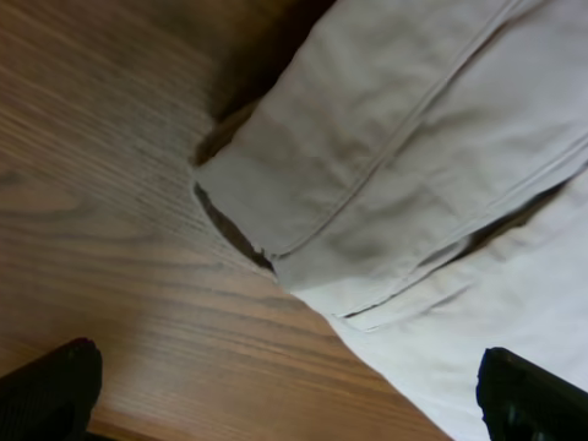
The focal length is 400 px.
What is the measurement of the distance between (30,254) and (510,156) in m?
0.216

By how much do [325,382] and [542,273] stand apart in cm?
13.2

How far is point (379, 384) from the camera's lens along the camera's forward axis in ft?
0.768

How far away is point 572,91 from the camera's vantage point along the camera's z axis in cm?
13.3

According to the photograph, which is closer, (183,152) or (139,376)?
(183,152)

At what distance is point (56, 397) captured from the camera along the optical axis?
0.257 feet

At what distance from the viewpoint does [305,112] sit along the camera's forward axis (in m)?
0.142

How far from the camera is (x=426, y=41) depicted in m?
0.127

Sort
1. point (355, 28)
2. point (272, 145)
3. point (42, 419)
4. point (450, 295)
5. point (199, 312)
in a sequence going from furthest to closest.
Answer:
point (199, 312), point (450, 295), point (272, 145), point (355, 28), point (42, 419)

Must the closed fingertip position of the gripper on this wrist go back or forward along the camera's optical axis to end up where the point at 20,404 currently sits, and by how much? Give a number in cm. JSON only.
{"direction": "back", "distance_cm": 2.7}

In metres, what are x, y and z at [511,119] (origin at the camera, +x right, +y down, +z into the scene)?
(0.077, -0.036, 0.140)

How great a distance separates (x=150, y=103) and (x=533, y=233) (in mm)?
161

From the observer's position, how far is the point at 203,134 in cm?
15.0

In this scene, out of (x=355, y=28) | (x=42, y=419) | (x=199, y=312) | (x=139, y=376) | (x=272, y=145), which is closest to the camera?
(x=42, y=419)

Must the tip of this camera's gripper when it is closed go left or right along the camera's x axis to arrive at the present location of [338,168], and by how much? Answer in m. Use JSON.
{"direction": "right", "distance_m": 0.019}

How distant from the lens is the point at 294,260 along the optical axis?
0.586 feet

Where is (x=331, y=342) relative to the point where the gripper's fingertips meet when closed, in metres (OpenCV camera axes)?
(0.022, 0.032, 0.120)

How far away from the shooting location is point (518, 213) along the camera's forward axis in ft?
0.531

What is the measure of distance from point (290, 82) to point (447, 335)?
14.1cm

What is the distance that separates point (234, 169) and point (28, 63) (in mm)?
80

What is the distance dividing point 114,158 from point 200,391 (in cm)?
16.1

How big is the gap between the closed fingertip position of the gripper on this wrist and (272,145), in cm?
8.4

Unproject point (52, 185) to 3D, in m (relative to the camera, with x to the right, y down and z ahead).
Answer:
(-0.102, -0.015, 0.166)

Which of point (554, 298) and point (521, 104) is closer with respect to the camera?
point (521, 104)

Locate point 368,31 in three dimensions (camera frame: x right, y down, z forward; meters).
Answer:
(0.024, -0.060, 0.126)

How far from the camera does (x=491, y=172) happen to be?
5.98 inches
